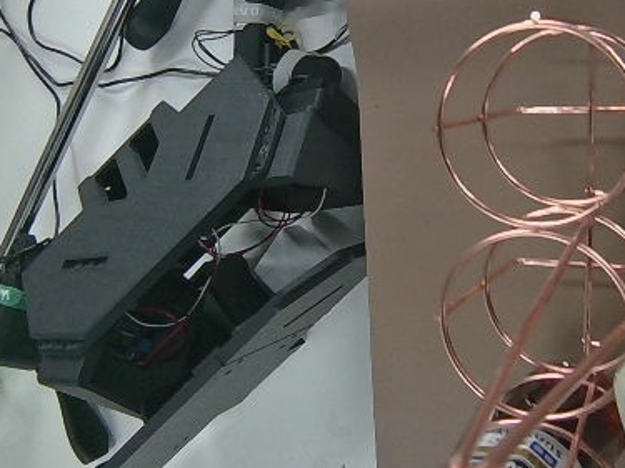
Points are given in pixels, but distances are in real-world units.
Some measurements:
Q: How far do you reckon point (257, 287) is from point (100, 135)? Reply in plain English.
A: The distance separating point (257, 287) and point (100, 135) is roughly 23.7 centimetres.
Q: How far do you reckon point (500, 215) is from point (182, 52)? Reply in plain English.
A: The distance separating point (500, 215) and point (182, 52) is roughly 37.8 centimetres.
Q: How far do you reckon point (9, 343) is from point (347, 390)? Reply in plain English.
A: The distance separating point (9, 343) and point (347, 390) is roughly 29.3 centimetres.
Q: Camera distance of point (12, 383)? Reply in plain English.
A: The distance from the camera to point (12, 383) is 87.4 centimetres.
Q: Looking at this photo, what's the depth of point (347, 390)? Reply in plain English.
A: The distance between the lens and point (347, 390) is 65.7 centimetres.
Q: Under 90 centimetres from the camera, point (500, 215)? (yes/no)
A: yes
